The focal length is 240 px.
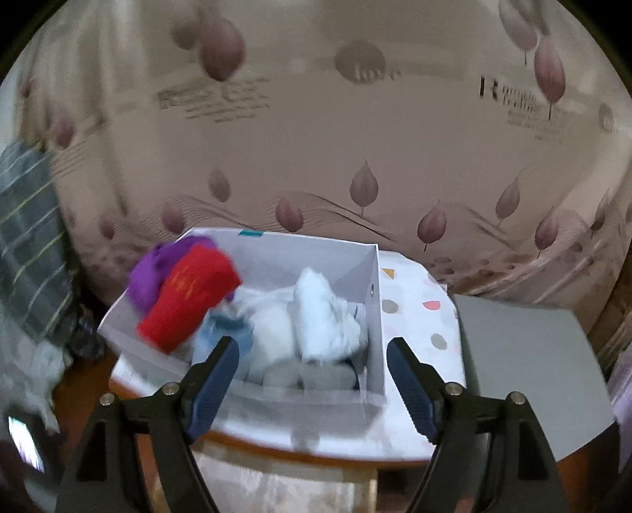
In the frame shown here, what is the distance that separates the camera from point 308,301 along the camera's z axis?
257mm

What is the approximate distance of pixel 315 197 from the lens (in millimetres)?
456

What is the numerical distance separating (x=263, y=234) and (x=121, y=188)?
448 mm

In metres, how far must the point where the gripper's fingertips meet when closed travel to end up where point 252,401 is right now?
0.087

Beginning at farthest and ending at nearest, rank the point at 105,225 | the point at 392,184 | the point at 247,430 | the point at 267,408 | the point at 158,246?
the point at 105,225 → the point at 392,184 → the point at 158,246 → the point at 247,430 → the point at 267,408

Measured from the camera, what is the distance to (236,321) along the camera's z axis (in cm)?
20.7

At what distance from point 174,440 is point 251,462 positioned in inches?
17.24

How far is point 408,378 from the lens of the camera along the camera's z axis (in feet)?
0.277

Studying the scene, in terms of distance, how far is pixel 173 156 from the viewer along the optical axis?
41.3 cm

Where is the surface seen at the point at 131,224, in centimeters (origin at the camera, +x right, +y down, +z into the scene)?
(-47.5, -12.6, 50.4)

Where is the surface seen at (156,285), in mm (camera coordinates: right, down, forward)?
(-175, 15, 235)

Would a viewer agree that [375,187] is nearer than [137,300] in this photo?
No

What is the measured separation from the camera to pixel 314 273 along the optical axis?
0.887 ft

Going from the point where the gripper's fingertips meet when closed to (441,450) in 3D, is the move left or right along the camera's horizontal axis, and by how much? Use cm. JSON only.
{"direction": "right", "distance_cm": 3.4}

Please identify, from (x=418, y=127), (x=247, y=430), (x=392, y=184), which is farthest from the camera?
(x=392, y=184)

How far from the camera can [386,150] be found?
0.361m

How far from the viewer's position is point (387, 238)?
49.5cm

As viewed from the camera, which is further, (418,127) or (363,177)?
(363,177)

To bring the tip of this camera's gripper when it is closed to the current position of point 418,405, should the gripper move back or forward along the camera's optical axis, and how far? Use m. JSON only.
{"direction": "back", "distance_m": 0.056}

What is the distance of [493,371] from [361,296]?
0.275m

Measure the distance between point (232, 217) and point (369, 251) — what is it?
0.334 meters

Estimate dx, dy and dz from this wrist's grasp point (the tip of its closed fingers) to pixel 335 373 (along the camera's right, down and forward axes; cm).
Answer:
(2.1, 5.8, 8.6)

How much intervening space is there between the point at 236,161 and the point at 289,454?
0.478 m

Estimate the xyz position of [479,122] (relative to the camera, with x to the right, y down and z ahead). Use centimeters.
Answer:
(28.0, -25.0, 27.4)

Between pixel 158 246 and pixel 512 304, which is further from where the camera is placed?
pixel 512 304

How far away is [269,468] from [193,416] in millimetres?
425

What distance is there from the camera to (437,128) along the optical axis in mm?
309
